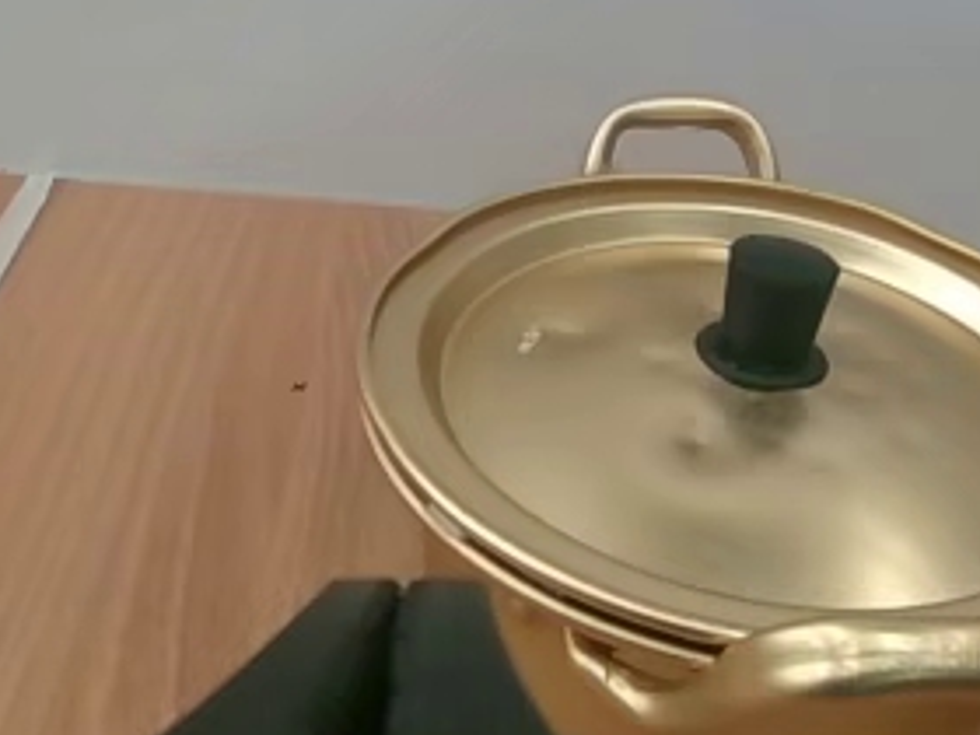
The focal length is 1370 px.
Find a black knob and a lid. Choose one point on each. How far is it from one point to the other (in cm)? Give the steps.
Black knob: pixel (782, 278), depth ≈ 27.0 cm
Lid: pixel (712, 407), depth ≈ 27.0 cm
Offset in the image plane ≈ 2.9 cm
Depth offset = 27.0 − 27.0 = 0.0 cm
Total distance = √(offset in the image plane² + depth offset²) = √(2.9² + 0.0²) = 2.9 cm
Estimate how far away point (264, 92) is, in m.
0.469
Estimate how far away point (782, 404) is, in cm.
27.2
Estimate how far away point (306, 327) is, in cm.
41.9
